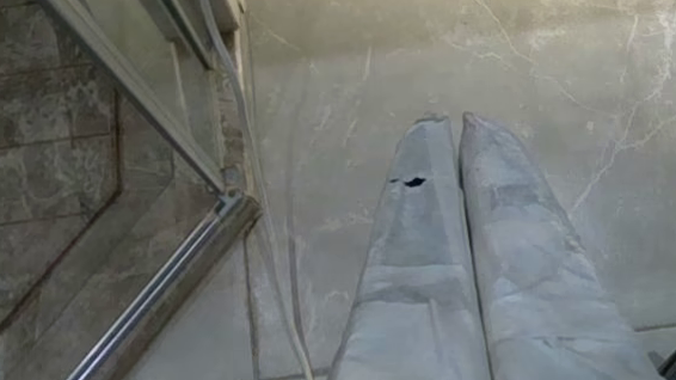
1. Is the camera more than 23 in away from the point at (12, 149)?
yes
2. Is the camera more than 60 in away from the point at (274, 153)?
no
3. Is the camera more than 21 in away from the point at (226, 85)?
yes
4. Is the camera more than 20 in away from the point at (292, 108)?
yes
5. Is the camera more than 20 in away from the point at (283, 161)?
yes
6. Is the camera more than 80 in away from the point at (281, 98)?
no
